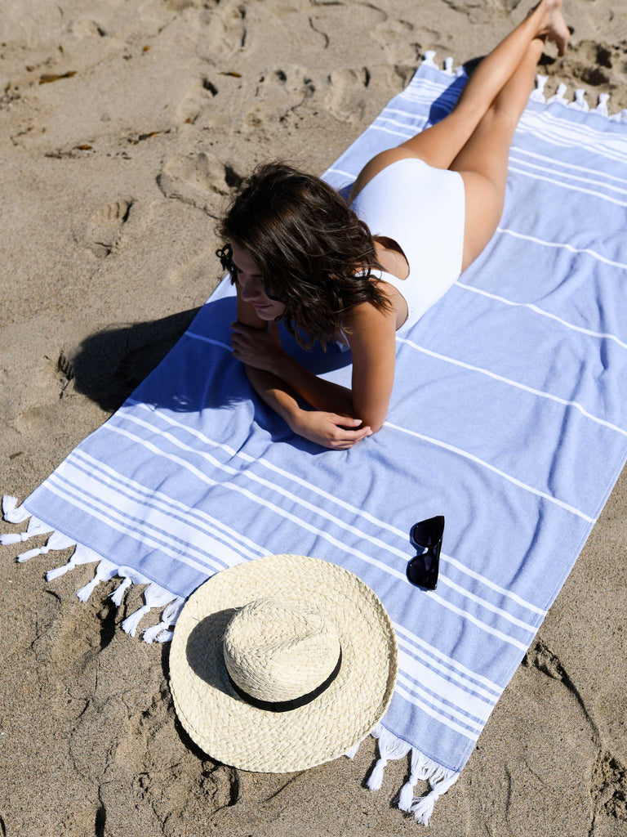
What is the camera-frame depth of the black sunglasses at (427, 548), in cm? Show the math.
Edges: (434, 516), (424, 590)
Physical size parallel to the image plane ≈ 23.5 cm
Size in the image = sqrt((434 - 424)^2 + (590 - 516)^2) = 75 px
Focal length ≈ 710 px
Distance from the camera = focal length * physical size / size in the image = 710 * 23.5 / 75 = 222.5 cm
